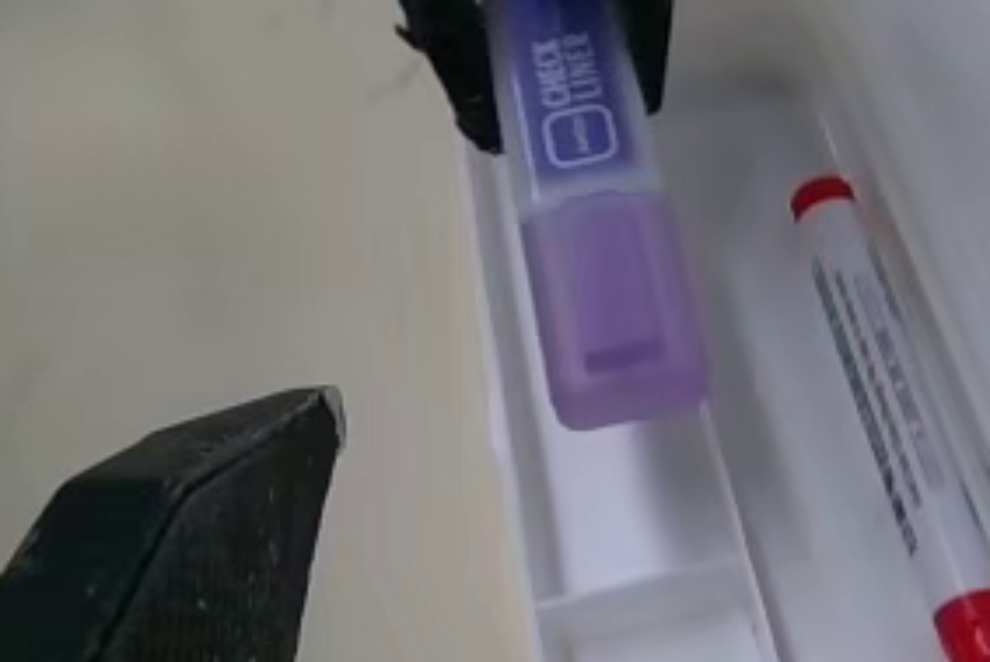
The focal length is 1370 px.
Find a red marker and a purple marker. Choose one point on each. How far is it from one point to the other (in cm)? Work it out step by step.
Red marker: at (974, 614), depth ≈ 23.1 cm
Purple marker: at (617, 316), depth ≈ 21.9 cm
Difference in the image plane ≈ 7.8 cm
Depth difference = 23.1 - 21.9 = 1.2 cm
Total distance = sqrt(difference in the image plane^2 + depth difference^2) = sqrt(7.8^2 + 1.2^2) = 7.9 cm
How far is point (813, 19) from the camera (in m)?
0.34
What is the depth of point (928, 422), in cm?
26.0
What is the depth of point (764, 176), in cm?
30.5
